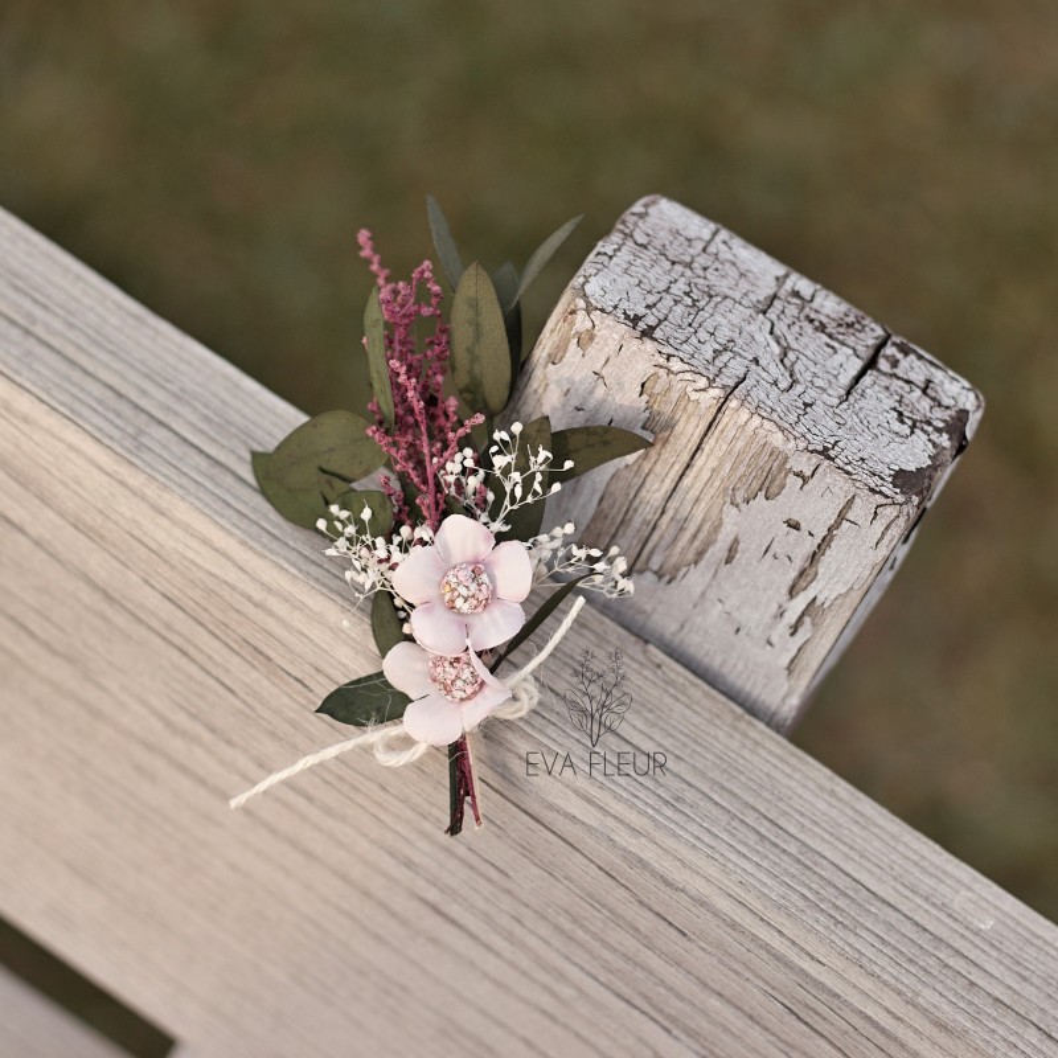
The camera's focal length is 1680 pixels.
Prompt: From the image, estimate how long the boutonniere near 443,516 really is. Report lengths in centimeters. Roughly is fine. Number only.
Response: 12

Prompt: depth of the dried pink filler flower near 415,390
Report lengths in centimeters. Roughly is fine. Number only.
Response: 32

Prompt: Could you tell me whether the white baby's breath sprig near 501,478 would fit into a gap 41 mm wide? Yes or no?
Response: yes

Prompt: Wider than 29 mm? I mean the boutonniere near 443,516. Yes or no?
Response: yes

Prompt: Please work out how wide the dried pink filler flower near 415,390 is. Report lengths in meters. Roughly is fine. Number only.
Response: 0.02

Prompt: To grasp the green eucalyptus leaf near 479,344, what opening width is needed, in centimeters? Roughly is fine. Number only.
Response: 1

